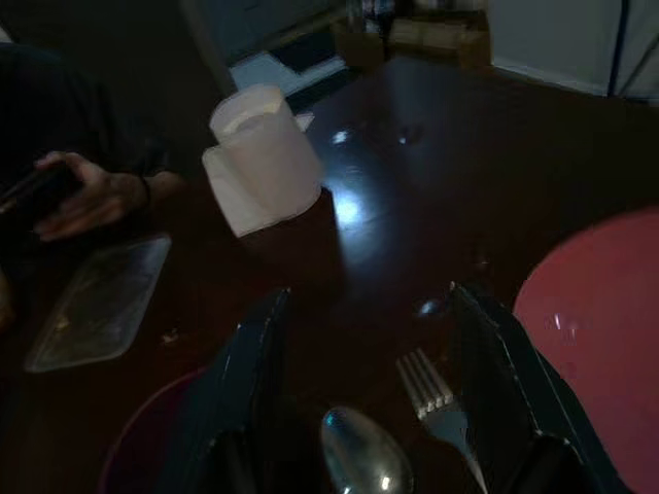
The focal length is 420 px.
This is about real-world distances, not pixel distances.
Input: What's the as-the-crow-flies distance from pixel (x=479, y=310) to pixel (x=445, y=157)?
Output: 372 millimetres.
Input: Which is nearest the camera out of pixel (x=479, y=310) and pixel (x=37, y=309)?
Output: Pixel (x=479, y=310).
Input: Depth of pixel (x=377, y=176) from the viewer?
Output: 448 millimetres.
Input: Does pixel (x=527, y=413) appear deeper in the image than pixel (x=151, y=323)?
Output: No.
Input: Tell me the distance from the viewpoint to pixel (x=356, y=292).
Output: 343 millimetres.
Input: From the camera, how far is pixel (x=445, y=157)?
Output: 436 millimetres.
